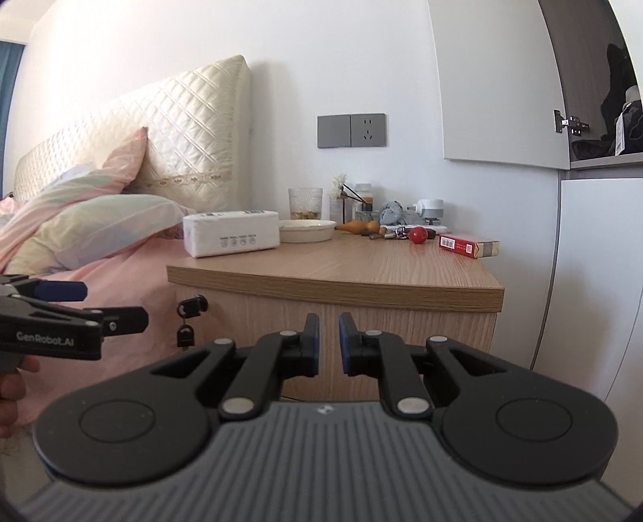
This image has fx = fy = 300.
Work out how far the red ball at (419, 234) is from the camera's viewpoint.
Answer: about 19.5 inches
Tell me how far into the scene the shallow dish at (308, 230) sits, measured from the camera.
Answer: about 20.2 inches
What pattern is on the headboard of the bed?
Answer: The headboard has a quilted diamond pattern.
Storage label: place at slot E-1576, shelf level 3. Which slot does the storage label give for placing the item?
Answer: The label gives slot E-1576.
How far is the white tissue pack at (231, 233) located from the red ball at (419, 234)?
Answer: about 12.1 inches
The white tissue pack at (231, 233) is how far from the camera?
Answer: about 16.4 inches
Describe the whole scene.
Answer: A bedroom corner shows a wooden nightstand beside a bed with pink bedding and a cream headboard. The nightstand holds a white pack, a shallow dish, a glass and a cluster of small items, with a grey switch and socket on the wall above. A white cabinet with an open upper door stands on the right, and black gripper jaws fill the foreground.
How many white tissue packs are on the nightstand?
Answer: There is one white tissue pack on the nightstand.
